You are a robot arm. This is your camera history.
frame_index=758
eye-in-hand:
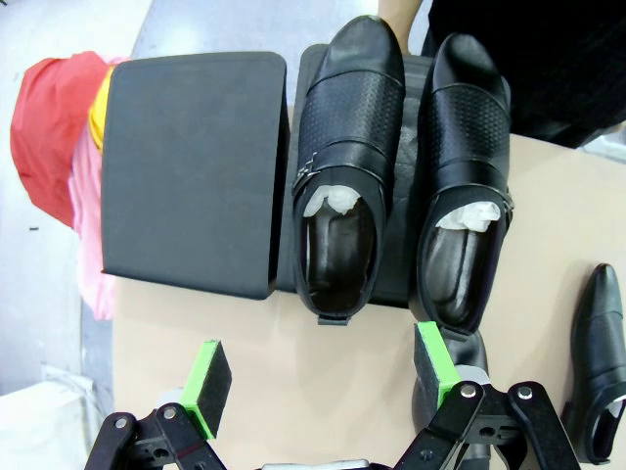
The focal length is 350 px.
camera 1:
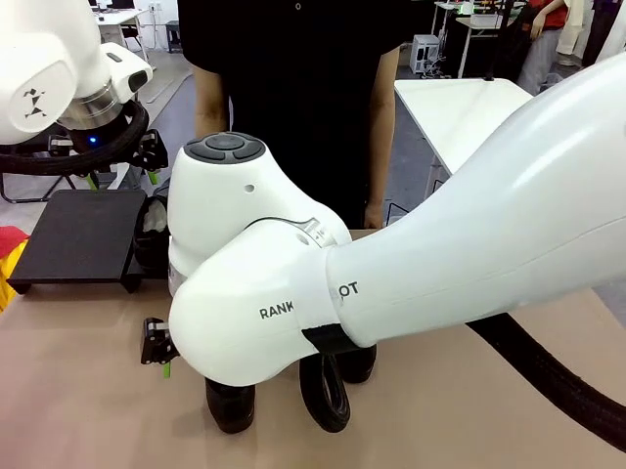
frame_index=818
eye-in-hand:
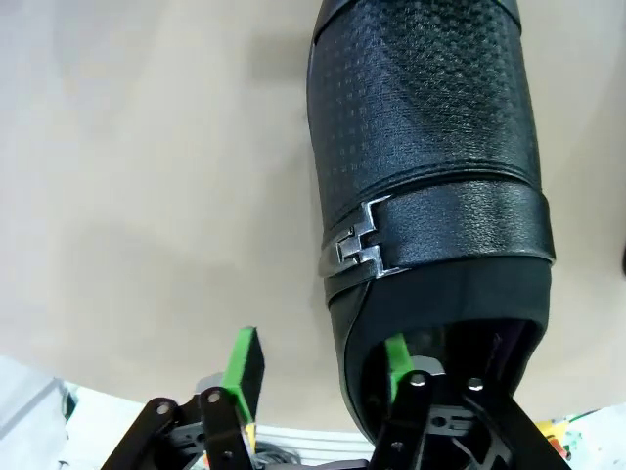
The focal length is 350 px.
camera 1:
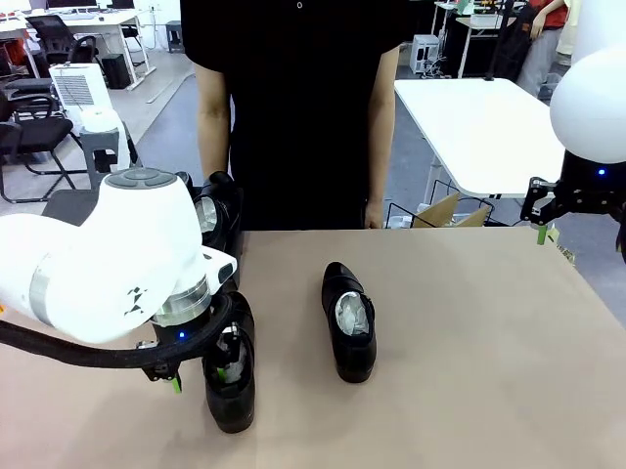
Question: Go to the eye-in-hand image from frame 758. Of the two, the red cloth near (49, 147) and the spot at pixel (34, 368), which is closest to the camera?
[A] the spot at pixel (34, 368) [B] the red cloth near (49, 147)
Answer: [B]

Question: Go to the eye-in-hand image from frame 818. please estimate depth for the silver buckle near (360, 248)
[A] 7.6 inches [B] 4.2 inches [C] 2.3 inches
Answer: [B]

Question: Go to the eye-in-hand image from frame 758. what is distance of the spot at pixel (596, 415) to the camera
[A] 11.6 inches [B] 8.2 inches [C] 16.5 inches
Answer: [A]

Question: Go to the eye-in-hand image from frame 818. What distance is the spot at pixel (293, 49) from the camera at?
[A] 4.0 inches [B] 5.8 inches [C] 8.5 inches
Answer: [B]

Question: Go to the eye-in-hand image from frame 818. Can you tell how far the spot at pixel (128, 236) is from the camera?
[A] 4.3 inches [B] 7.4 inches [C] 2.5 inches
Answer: [B]

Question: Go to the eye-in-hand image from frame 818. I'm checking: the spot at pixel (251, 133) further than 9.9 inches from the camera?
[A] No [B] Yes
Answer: [A]

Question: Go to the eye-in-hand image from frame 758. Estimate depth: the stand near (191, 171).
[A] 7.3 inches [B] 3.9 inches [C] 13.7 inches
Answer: [C]

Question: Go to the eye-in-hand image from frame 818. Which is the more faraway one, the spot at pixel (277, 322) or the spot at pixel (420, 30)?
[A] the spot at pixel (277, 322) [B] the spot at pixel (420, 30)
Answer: [A]

